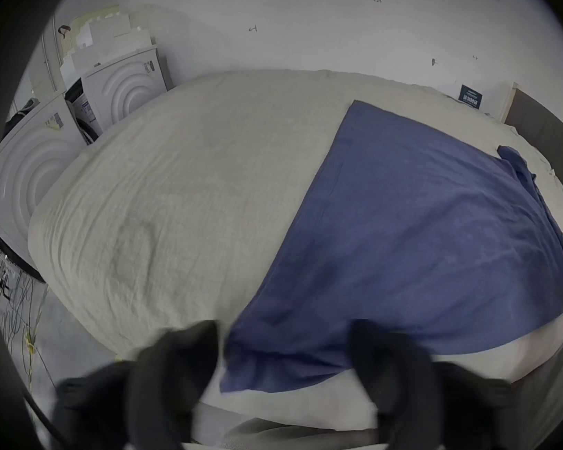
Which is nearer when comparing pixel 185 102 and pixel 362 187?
pixel 362 187

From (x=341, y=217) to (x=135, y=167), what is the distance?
0.356m

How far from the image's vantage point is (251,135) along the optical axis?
0.972ft

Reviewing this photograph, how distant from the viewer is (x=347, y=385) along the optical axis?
103 millimetres

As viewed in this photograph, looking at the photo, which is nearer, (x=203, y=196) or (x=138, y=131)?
(x=203, y=196)

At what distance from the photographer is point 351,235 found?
17.1 cm

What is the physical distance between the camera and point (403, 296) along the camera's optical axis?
141 millimetres

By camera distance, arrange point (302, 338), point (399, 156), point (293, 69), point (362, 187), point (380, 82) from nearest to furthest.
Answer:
point (302, 338) < point (362, 187) < point (399, 156) < point (380, 82) < point (293, 69)

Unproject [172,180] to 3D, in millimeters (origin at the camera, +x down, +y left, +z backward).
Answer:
(-64, 154, -245)

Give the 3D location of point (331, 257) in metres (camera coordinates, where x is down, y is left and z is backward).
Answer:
(0.028, -0.042, -0.161)

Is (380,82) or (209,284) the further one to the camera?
(380,82)

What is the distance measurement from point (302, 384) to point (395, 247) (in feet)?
0.476

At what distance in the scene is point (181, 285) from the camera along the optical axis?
0.154 meters

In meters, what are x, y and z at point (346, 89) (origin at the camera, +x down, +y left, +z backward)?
(-0.395, -0.185, -0.458)

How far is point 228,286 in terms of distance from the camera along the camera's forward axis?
15.2 cm

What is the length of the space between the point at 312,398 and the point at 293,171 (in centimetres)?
22.8

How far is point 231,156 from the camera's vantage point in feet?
0.862

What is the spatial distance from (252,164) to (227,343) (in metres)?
0.206

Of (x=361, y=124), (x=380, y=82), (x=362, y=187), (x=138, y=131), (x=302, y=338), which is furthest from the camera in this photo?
(x=380, y=82)

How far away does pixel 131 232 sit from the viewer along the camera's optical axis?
0.640 feet

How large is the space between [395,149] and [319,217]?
0.200m

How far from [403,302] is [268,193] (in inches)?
6.78

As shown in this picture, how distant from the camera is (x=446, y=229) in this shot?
176mm
